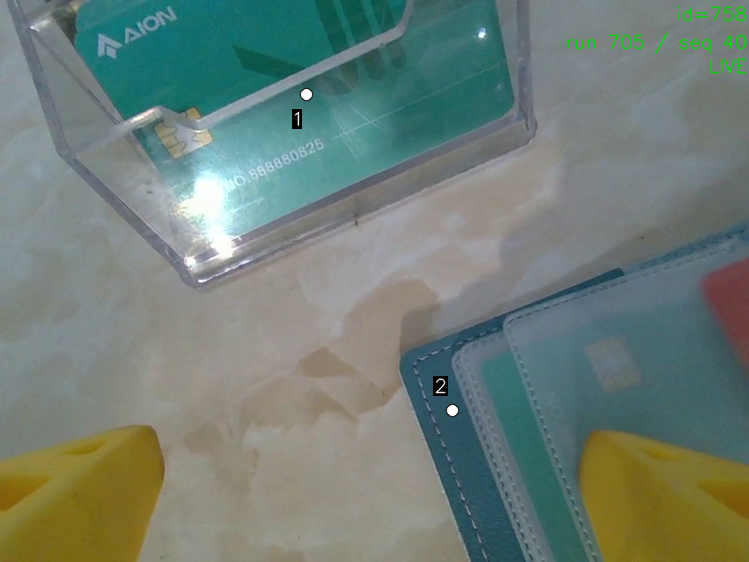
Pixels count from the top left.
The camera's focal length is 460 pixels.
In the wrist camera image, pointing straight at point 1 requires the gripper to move up.
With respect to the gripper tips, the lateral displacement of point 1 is 1.5 cm to the left.
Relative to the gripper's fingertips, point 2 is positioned 1.9 cm to the right, 0.0 cm up and 1.2 cm forward.
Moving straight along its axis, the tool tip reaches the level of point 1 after 4.5 cm.
